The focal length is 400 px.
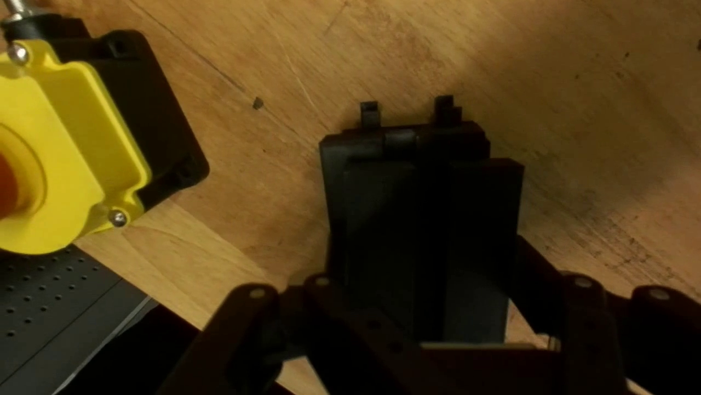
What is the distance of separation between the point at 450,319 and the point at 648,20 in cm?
14.6

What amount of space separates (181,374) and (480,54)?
6.51 inches

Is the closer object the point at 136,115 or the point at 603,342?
the point at 603,342

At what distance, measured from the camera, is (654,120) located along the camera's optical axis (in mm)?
178

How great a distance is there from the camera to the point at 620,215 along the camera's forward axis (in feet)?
0.646

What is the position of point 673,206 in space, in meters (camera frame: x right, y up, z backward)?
(0.153, -0.003, -0.192)

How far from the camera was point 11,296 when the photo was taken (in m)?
0.541

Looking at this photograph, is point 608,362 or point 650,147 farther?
point 650,147

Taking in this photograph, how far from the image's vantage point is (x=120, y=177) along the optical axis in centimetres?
16.0

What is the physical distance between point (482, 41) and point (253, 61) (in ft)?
0.345

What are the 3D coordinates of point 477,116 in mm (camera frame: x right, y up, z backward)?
(59, 39, -188)

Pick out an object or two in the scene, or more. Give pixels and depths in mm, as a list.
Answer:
- red-topped yellow box [69, 153]: 145 mm

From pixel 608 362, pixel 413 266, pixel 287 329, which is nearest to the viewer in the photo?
pixel 608 362

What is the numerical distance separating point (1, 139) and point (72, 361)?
0.526 meters

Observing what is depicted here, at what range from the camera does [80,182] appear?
0.150 m

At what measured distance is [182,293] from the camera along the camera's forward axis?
0.253m

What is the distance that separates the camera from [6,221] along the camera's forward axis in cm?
16.0

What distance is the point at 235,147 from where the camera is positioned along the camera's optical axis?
0.690 ft
